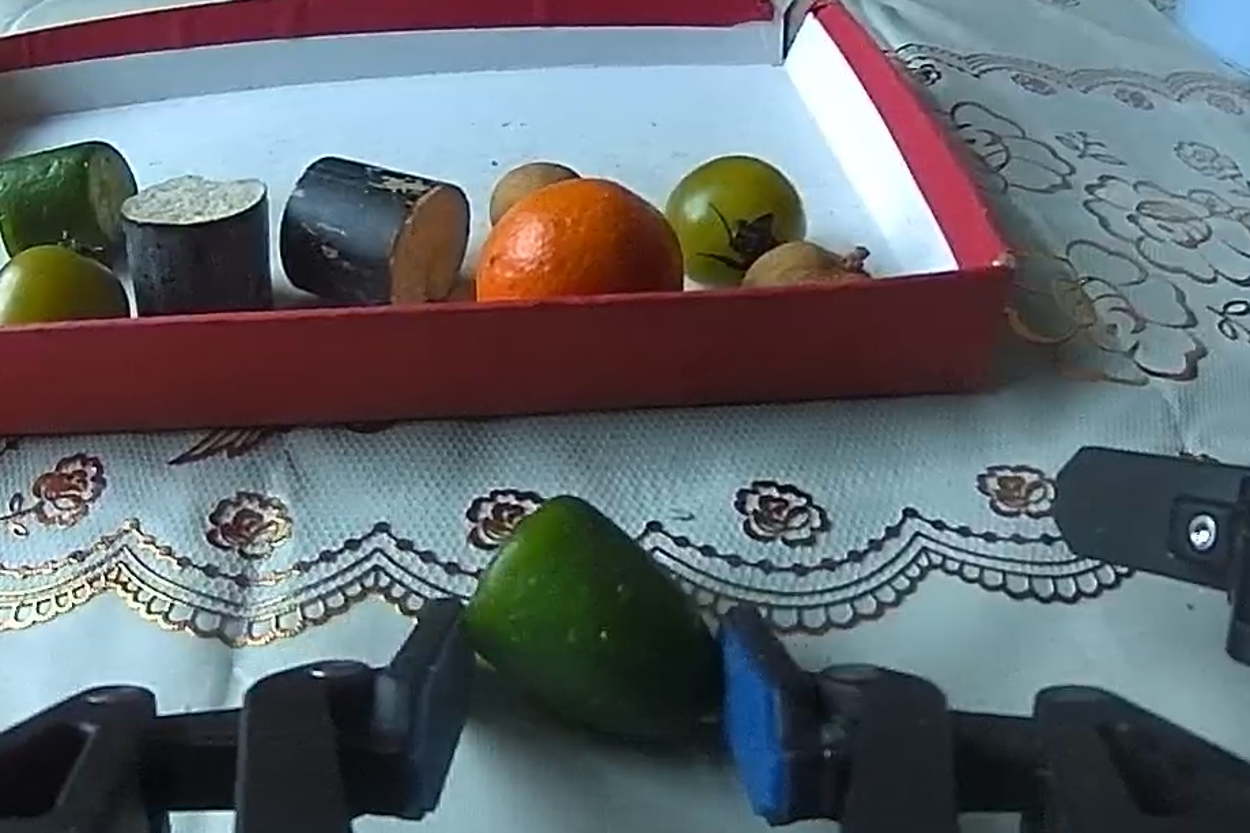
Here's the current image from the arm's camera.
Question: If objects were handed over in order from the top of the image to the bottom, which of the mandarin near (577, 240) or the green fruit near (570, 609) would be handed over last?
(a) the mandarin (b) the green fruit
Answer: (b) the green fruit

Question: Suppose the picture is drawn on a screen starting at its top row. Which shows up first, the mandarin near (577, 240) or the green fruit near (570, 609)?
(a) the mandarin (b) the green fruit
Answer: (a) the mandarin

